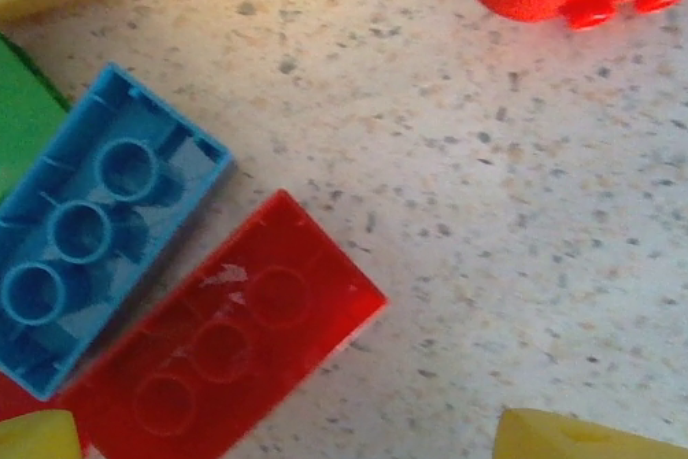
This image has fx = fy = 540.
If this image were shown on a transparent display and viewed from its front, is the red lego located at <277, 300> to the right or left of the blue lego located at <70, 245>?
a. right
b. left
Answer:
a. right
Which way in the image would the blue lego located at <70, 245> need to slide to cover the red lego located at <277, 300>, left or right?
a. right
b. left
Answer:
a. right
